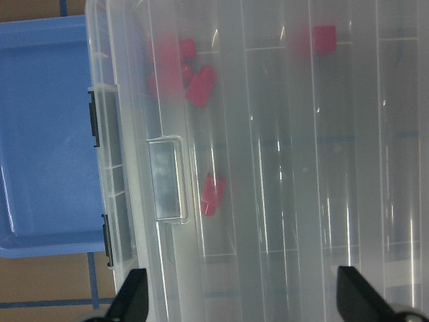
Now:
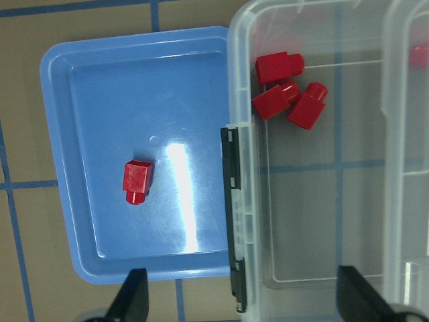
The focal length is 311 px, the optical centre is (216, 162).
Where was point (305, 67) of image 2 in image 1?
[198, 52]
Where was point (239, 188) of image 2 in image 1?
[99, 145]
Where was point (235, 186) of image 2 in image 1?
[97, 144]
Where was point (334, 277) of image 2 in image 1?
[237, 250]
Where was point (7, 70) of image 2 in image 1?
out of view
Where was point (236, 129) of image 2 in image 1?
[93, 90]
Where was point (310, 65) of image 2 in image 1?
[204, 50]
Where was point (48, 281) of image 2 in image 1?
out of view
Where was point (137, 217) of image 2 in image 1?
[49, 193]
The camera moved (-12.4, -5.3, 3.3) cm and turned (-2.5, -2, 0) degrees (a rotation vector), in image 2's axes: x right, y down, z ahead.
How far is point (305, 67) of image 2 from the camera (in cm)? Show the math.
Match in image 1: (198, 52)
Lens distortion: small
Without the rotation = (198, 52) rotated by (2.5, 2, 0) degrees = (209, 37)
Disparity in x = 209 − 305 = -96 px
Pixels from centre = 209 − 216 = -7 px
Depth = (focal length × move right − pixels from centre × move ahead) / disparity = (311 × (-12.4) − (-7) × 3.3) / (-96) = (-3856.4 − (-23.1)) / (-96) = -3833.3 / (-96) = 39.9 cm
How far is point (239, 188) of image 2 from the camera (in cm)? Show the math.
Match in image 1: (99, 145)
Lens distortion: small
Without the rotation = (99, 145) rotated by (2.5, 2, 0) degrees = (111, 132)
Disparity in x = 111 − 239 = -128 px
Pixels from centre = 111 − 216 = -105 px
Depth = (focal length × move right − pixels from centre × move ahead) / disparity = (311 × (-12.4) − (-105) × 3.3) / (-128) = (-3856.4 − (-346.5)) / (-128) = -3509.9 / (-128) = 27.4 cm
